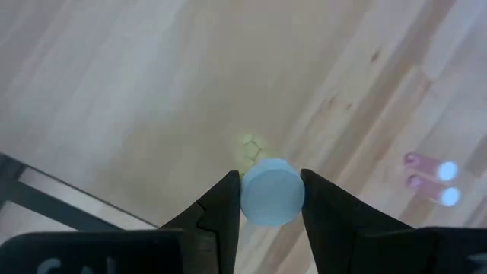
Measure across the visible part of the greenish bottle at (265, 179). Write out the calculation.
Actual span ≈ 2.2 cm
Edge pixels: (242, 182), (298, 175)
Apparent span = √((298 − 242)² + (182 − 175)²) = 56 px
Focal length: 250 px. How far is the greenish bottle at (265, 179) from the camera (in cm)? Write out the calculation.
Depth = focal length × actual span / apparent span = 250 × 2.2 / 56 = 9.8 cm
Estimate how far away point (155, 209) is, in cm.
17.2
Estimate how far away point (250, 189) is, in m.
0.095
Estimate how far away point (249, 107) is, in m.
0.172
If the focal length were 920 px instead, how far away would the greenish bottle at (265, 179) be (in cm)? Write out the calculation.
Depth = focal length × actual span / apparent span = 920 × 2.2 / 56 = 36.1 cm
